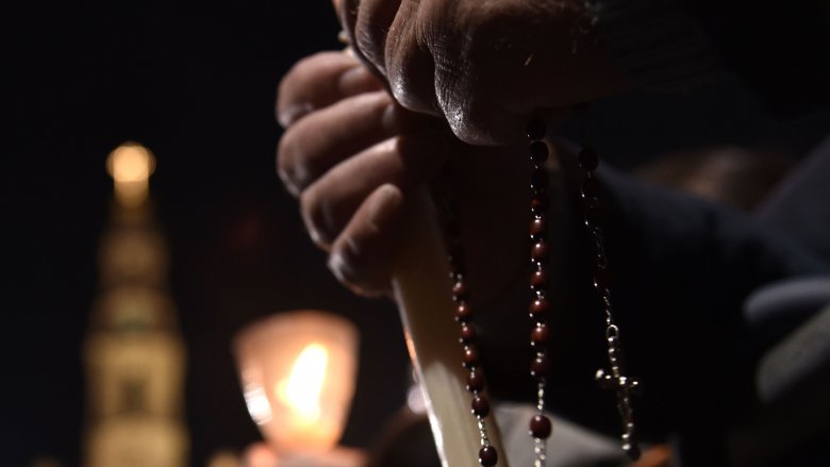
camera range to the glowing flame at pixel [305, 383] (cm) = 145.4
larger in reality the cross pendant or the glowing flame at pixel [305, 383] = glowing flame
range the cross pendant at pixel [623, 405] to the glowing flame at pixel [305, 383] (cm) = 91.0
